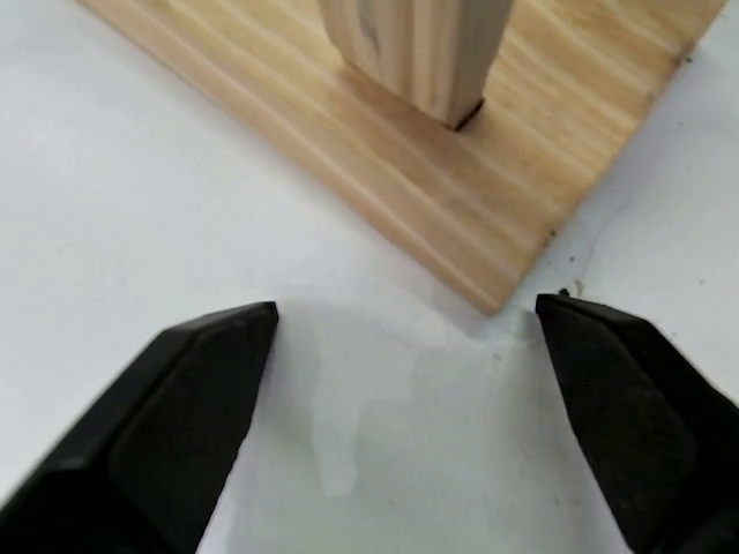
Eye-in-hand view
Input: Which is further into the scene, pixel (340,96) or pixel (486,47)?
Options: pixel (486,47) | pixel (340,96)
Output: pixel (340,96)
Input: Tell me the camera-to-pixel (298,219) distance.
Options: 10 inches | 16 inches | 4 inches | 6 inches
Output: 4 inches
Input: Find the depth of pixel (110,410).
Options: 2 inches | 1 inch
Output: 2 inches
